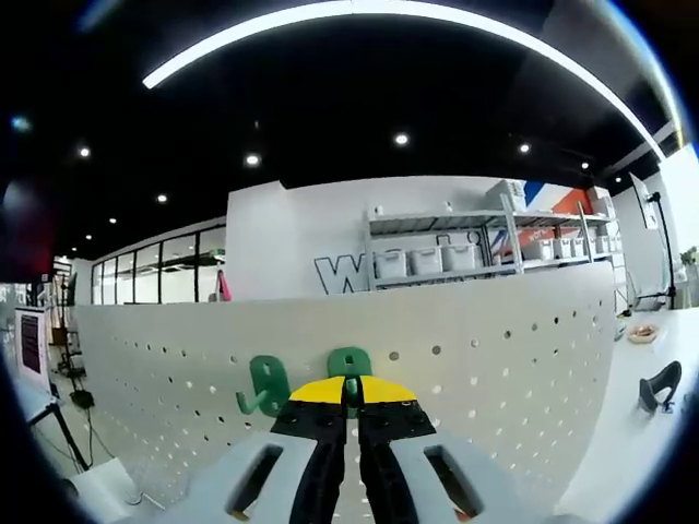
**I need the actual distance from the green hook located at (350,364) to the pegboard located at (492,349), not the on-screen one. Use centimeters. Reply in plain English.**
The distance from the green hook located at (350,364) to the pegboard located at (492,349) is 9.1 centimeters.

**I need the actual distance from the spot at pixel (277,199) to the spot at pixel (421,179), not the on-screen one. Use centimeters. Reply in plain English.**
The distance from the spot at pixel (277,199) to the spot at pixel (421,179) is 178.4 centimeters.

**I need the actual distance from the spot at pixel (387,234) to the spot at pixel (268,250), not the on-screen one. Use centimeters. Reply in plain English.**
The distance from the spot at pixel (387,234) to the spot at pixel (268,250) is 134.5 centimeters.

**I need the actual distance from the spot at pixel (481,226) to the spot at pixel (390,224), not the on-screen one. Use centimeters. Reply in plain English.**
The distance from the spot at pixel (481,226) to the spot at pixel (390,224) is 124.1 centimeters.

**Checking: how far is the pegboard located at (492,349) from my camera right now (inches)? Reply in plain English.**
The pegboard located at (492,349) sits 4.8 inches from the camera.

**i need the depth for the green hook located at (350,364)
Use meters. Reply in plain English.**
The distance from the camera to the green hook located at (350,364) is 0.126 meters.

